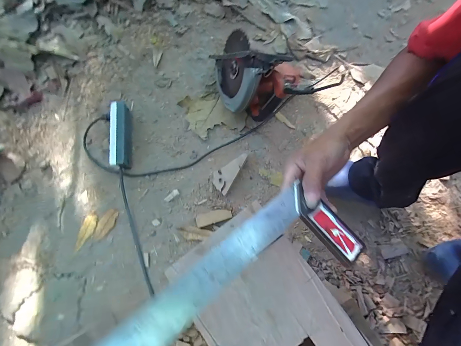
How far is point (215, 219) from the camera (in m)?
0.562
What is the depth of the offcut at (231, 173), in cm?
59.0
